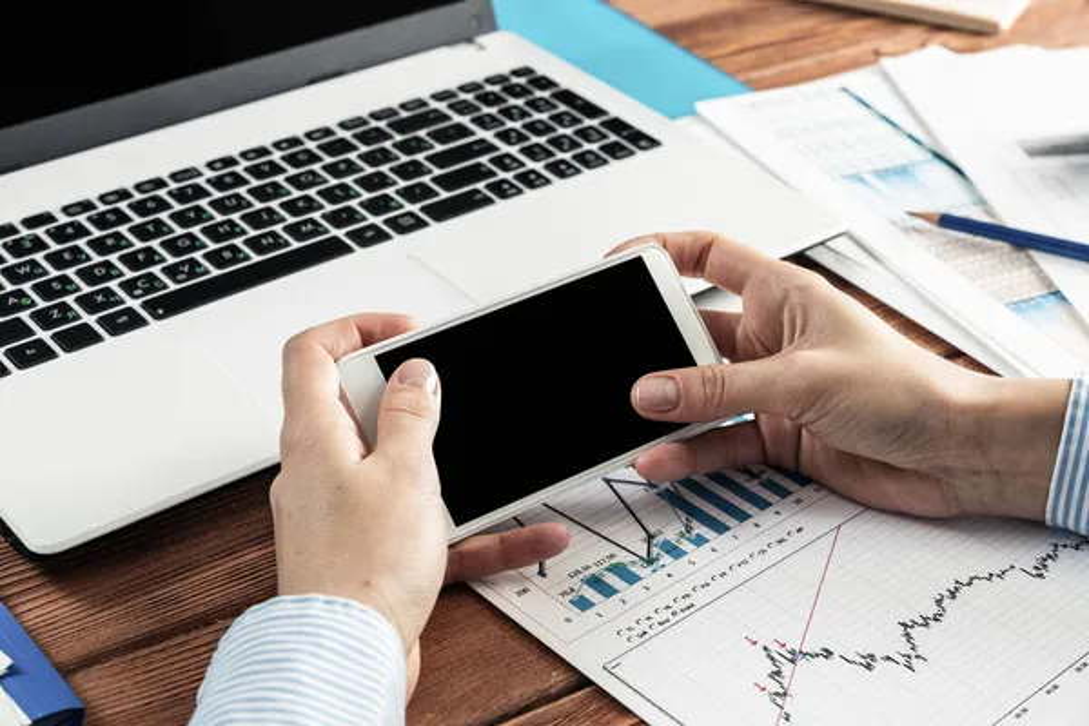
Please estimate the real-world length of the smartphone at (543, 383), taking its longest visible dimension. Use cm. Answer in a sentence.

The longest visible dimension of the smartphone at (543, 383) is 12.8 centimeters.

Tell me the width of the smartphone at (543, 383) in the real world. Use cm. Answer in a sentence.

To fit around the smartphone at (543, 383), the fingers should spread 7.1 centimeters.

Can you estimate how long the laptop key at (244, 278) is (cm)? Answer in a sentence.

The longest measurement of the laptop key at (244, 278) is around 8.9 centimeters.

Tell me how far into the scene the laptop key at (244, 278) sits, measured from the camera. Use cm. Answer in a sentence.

The depth of the laptop key at (244, 278) is 83.5 centimeters.

